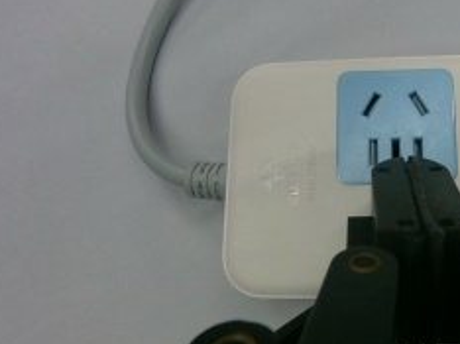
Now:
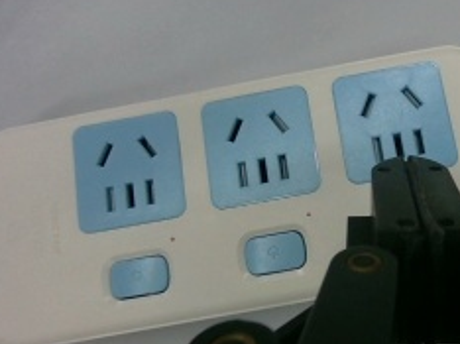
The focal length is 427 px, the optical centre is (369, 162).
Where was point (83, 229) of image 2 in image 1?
[341, 179]
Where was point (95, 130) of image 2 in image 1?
[362, 78]
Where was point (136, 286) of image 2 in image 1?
hidden
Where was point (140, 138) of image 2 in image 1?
[411, 93]
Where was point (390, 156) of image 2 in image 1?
out of view
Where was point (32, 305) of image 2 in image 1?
[279, 251]
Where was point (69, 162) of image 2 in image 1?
[332, 106]
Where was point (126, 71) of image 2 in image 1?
[356, 28]
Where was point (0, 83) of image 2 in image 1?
[226, 22]
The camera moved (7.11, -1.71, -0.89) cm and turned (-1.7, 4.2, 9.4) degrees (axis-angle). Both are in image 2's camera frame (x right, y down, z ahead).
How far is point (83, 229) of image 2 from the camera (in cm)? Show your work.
Match in image 1: (341, 179)
Lens distortion: small
Corrected for the turn = (341, 179) rotated by (1.7, -4.2, -9.4) degrees = (312, 173)
Disparity in x = 312 − 83 = 229 px
Pixels from centre = 312 − 369 = -57 px
Depth = (focal length × move right − pixels from centre × move ahead) ÷ disparity = (427 × 7.11 − (-57) × (-0.89)) ÷ 229 = (3035.97 − 50.73) ÷ 229 = 2985.24 ÷ 229 = 13.0 cm
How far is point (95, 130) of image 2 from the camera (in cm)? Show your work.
Match in image 1: (362, 78)
Lens distortion: small
Corrected for the turn = (362, 78) rotated by (1.7, -4.2, -9.4) degrees = (316, 69)
Disparity in x = 316 − 95 = 221 px
Pixels from centre = 316 − 369 = -53 px
Depth = (focal length × move right − pixels from centre × move ahead) ÷ disparity = (427 × 7.11 − (-53) × (-0.89)) ÷ 221 = (3035.97 − 47.17) ÷ 221 = 2988.8 ÷ 221 = 13.5 cm
